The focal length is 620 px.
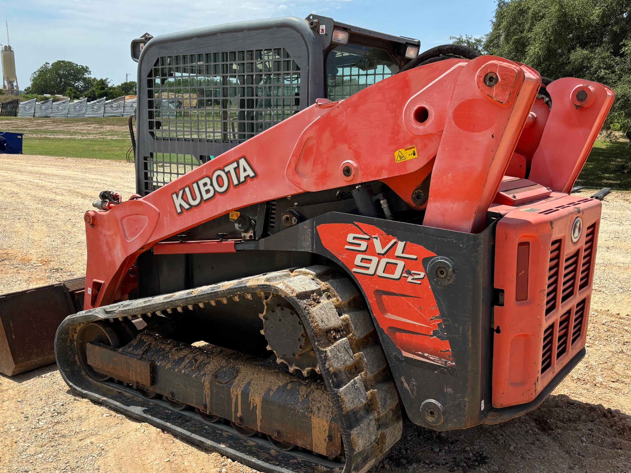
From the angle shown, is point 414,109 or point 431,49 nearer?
point 414,109

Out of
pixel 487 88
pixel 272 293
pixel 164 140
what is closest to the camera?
pixel 487 88

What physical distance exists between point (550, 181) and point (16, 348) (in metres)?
4.33

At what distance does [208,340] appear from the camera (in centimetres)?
484

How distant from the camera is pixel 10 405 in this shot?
4.54 m

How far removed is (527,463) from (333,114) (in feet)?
7.80

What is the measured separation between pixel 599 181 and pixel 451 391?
1722cm

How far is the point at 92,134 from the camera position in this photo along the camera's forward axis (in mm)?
35075

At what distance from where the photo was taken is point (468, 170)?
293 cm

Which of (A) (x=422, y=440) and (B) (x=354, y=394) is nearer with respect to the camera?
(B) (x=354, y=394)

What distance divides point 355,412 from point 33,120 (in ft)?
160

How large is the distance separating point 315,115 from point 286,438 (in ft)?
6.15

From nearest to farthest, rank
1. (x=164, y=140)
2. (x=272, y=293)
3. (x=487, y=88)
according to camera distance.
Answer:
(x=487, y=88) < (x=272, y=293) < (x=164, y=140)

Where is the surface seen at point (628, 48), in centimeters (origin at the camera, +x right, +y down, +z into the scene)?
(873, -525, 1761)

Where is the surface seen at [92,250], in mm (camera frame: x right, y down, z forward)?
(-1754, 110, 4847)

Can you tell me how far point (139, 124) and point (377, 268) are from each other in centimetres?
243

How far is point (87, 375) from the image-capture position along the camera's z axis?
15.9 ft

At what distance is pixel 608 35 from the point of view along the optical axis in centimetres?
1893

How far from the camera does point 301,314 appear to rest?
3149 millimetres

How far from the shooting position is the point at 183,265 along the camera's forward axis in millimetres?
4588

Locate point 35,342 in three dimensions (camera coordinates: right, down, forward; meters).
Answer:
(-2.37, 0.90, 5.19)

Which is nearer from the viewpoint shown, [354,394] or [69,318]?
[354,394]

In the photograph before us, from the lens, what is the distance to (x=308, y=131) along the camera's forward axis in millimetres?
3450
